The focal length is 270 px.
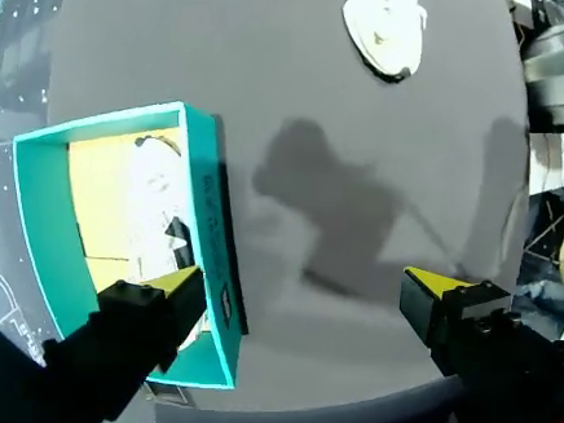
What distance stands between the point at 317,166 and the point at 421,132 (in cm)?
18.0

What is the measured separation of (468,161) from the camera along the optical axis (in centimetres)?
39.7

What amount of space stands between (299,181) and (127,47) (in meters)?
0.369

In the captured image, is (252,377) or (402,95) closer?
(402,95)

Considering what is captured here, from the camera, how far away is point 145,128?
344 millimetres

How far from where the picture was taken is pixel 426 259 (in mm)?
437

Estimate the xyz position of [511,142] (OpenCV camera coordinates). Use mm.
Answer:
(452, -121, 388)

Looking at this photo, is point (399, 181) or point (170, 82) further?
point (399, 181)

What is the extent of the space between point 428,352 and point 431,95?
0.538 metres

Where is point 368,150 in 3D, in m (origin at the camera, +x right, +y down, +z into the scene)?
(0.129, -0.091, 0.392)

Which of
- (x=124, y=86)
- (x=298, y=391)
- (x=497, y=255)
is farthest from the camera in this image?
(x=298, y=391)

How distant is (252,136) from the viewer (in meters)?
0.384

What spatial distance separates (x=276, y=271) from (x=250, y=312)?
94mm

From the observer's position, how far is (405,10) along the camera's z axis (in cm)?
26.3

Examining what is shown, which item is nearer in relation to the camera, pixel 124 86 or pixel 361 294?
pixel 124 86

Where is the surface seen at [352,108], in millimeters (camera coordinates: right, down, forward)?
(103, -153, 377)

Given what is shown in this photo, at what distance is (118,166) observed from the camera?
15.10 inches

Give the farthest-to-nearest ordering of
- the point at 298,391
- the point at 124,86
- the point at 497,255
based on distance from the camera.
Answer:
the point at 298,391 → the point at 497,255 → the point at 124,86

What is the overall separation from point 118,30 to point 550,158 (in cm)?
129.1

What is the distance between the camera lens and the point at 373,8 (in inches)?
11.22

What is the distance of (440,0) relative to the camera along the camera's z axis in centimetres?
32.6

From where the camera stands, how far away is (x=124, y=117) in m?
0.243

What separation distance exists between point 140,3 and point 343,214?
504 millimetres
